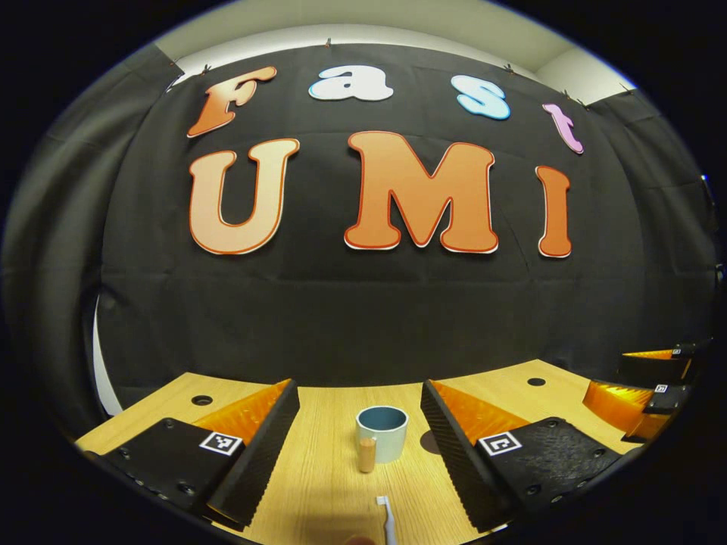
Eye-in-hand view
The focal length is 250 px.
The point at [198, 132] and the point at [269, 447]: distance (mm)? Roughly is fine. 931
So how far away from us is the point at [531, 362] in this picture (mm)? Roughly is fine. 604
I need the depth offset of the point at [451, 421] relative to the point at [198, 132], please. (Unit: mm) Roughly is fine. -454
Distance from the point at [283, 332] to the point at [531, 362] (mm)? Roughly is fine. 781
